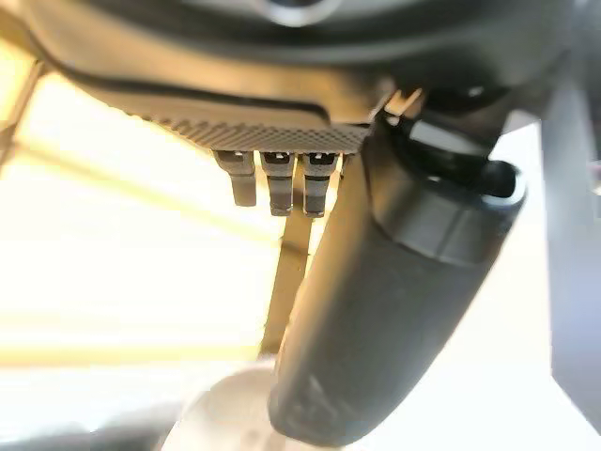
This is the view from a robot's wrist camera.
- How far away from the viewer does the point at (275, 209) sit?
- 180 mm.
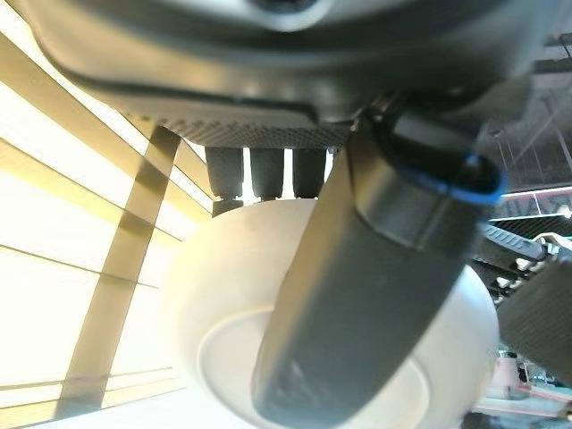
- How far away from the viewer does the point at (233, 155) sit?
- 121 mm.
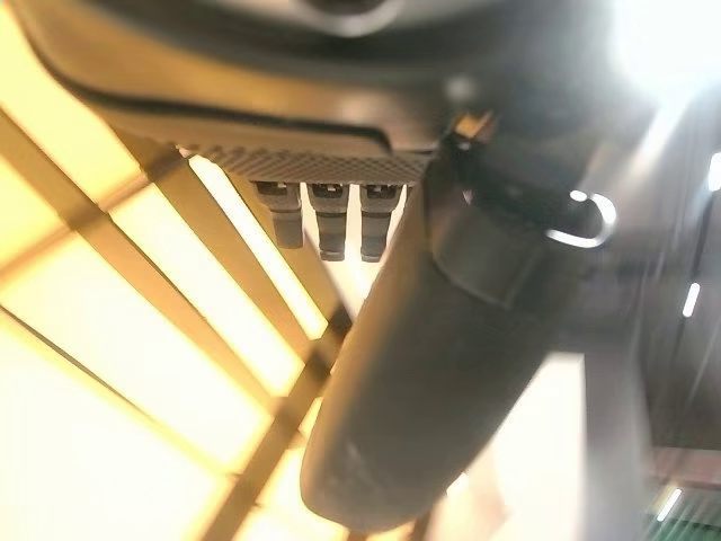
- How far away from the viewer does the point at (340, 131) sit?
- 55 mm.
